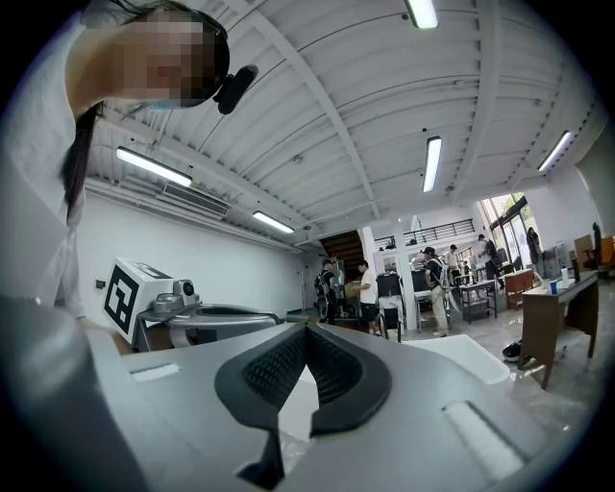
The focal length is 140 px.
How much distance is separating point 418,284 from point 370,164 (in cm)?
269.7

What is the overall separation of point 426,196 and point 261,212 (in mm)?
3593

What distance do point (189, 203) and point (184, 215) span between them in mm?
293

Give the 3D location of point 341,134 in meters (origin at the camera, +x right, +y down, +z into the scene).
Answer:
(0.385, -1.297, 1.369)

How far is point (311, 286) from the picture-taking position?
513.6 cm

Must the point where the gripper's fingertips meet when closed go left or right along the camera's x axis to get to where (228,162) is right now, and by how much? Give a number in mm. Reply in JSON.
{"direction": "left", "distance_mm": 1130}

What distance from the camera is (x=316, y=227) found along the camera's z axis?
13.355ft

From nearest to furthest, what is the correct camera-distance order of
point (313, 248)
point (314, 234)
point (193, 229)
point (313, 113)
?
point (313, 113)
point (193, 229)
point (314, 234)
point (313, 248)

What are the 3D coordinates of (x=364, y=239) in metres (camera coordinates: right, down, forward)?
(1.543, -0.255, 3.772)

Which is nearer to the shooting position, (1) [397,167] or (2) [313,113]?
(2) [313,113]

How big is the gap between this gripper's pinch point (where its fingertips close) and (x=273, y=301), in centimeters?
445.4

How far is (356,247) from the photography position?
14.405 feet

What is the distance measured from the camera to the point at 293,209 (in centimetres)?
316.0

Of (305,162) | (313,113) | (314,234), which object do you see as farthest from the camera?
(314,234)

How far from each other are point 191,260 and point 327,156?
3198 mm

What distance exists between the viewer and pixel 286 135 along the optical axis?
4.881 feet

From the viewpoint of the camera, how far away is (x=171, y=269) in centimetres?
221.0

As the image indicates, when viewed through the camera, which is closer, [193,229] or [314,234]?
[193,229]

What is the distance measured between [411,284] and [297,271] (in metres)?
3.702

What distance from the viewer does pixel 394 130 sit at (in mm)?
1358

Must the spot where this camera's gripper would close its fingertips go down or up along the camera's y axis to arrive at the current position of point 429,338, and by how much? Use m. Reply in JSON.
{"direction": "down", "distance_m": 1.463}

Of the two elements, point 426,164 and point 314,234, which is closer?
point 426,164

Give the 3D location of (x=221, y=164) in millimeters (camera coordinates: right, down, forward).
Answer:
(-1253, -1235, 1777)

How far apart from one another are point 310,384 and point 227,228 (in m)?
3.147

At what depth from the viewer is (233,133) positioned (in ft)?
4.430

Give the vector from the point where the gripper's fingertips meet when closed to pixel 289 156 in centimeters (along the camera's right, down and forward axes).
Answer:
(-23.6, -133.6, 169.5)

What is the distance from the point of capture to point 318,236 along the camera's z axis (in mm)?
4111
